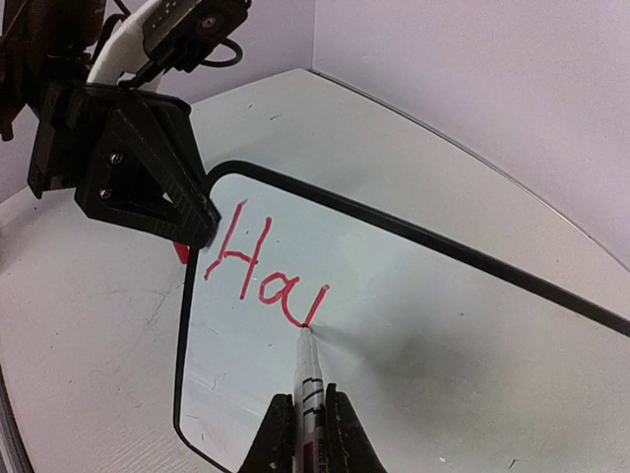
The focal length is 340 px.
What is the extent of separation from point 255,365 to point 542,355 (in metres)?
0.133

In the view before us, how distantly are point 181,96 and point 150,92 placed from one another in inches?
18.36

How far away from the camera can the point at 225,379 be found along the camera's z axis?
0.569 ft

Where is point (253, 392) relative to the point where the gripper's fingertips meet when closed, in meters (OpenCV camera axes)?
(-0.031, 0.031, 0.073)

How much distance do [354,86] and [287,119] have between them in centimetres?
23.0

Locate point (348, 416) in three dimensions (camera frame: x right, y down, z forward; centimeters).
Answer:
(1.0, 4.5, 7.7)

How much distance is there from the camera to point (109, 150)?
144mm

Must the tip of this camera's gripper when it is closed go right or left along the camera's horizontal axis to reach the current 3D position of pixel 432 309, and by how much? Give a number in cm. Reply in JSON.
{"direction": "right", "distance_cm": 4.6}

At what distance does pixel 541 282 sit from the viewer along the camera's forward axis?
103 millimetres

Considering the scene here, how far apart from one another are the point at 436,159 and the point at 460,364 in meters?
0.435

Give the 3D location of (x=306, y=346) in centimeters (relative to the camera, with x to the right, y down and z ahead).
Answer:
(0.0, 4.4, 13.2)

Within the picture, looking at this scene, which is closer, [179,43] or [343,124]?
[179,43]

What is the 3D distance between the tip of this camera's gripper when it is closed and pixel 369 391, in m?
0.054

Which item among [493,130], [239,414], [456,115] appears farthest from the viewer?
[456,115]

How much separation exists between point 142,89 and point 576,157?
1.821 ft

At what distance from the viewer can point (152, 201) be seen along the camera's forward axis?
0.558 ft

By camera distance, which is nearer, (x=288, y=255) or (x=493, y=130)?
(x=288, y=255)

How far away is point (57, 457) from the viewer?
19.9 centimetres

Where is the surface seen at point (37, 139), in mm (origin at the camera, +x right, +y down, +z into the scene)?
(-138, -50, 130)

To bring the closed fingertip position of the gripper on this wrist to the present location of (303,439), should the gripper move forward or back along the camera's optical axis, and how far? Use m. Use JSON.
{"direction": "back", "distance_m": 0.025}

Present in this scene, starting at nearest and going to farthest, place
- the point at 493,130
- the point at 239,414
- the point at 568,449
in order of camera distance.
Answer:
the point at 568,449 → the point at 239,414 → the point at 493,130

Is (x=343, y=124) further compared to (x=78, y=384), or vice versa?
(x=343, y=124)

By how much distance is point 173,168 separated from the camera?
147 millimetres

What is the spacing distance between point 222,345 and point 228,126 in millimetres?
442

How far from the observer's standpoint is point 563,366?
0.336ft

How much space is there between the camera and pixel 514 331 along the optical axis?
110mm

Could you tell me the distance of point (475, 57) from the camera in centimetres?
45.0
